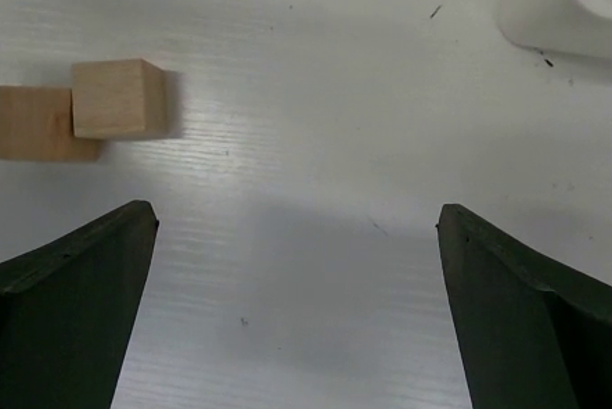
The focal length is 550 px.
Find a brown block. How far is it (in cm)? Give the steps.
Position in the image: (33, 115)
Edges: (47, 161), (49, 88)
Size in the image = √((49 − 47)² + (161 − 88)²) = 73 px
True size ≈ 2.9 cm
Distance from the camera = focal length × true size ÷ size in the image = 550 × 2.9 ÷ 73 = 21.8 cm
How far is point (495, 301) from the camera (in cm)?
10.3
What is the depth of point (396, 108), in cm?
24.0
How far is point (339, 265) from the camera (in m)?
0.238
